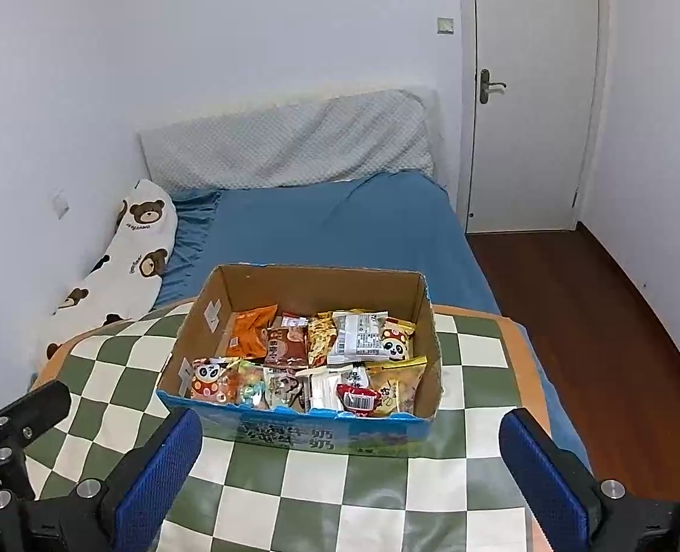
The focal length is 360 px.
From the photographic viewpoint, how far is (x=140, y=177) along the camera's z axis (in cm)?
161.8

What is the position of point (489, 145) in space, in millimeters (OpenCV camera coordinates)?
(788, -704, 1748)

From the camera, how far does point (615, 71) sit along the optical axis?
51.42 inches

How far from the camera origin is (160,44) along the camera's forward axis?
1.336 meters

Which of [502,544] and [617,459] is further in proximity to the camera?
[617,459]

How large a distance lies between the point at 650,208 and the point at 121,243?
2460mm

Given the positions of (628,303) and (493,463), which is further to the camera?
(628,303)

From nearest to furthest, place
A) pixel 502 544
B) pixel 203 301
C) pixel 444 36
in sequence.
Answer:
pixel 502 544 → pixel 203 301 → pixel 444 36

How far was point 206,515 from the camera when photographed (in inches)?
14.24

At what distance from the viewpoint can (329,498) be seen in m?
0.380

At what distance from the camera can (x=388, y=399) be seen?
16.55 inches

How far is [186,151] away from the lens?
1.645 metres

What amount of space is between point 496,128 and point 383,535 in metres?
1.886

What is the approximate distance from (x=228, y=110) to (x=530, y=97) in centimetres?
152.2

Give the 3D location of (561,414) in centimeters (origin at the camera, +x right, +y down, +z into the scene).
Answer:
(32.7, 19.9, 43.9)

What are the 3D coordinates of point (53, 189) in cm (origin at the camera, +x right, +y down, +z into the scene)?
(-105.0, -34.2, 101.1)

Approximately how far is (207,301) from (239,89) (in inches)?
55.28

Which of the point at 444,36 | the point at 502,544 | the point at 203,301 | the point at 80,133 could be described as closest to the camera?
the point at 502,544

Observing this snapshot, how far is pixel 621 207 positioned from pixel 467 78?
109.9cm

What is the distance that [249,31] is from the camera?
1.369 metres

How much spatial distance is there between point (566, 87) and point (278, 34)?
1.483 m

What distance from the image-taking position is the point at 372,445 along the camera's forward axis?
15.61 inches
